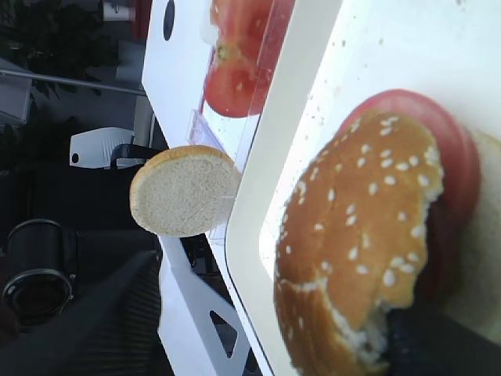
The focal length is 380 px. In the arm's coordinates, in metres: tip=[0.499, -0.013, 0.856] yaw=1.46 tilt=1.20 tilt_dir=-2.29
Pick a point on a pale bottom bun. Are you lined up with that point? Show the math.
Pale bottom bun: pixel (473, 305)
Where the gripper would land if it went straight down: (433, 276)
Offset right in the image ≈ 0.025 m
Offset up in the image ≈ -0.007 m
Image right, in the arm's axes = (cos(yaw), sin(yaw)) = (cos(1.46), sin(1.46)) = (0.111, 0.994)
Image up, in the arm's axes = (-sin(yaw), cos(yaw)) = (-0.994, 0.111)
Move = offset right * image right + offset up * image up = 0.025 * (0.111, 0.994) + (-0.007) * (-0.994, 0.111) = (0.010, 0.024) m
Goal = tip + move = (0.499, -0.013) + (0.010, 0.024) = (0.509, 0.011) m
Length of the move = sqrt(0.010^2 + 0.024^2) = 0.026 m
Lined up (within 0.02 m)? 0.026 >= 0.02, so no
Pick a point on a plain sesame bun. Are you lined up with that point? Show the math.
Plain sesame bun: pixel (180, 189)
Where the gripper would land if it went straight down: (433, 276)
Offset right in the image ≈ -0.165 m
Offset up in the image ≈ 0.053 m
Image right, in the arm's axes = (cos(yaw), sin(yaw)) = (cos(1.46), sin(1.46)) = (0.111, 0.994)
Image up, in the arm's axes = (-sin(yaw), cos(yaw)) = (-0.994, 0.111)
Move = offset right * image right + offset up * image up = -0.165 * (0.111, 0.994) + 0.053 * (-0.994, 0.111) = (-0.071, -0.158) m
Goal = tip + move = (0.499, -0.013) + (-0.071, -0.158) = (0.428, -0.171) m
Length of the move = sqrt((-0.071)^2 + (-0.158)^2) = 0.173 m
Lined up (within 0.02 m)? 0.173 >= 0.02, so no
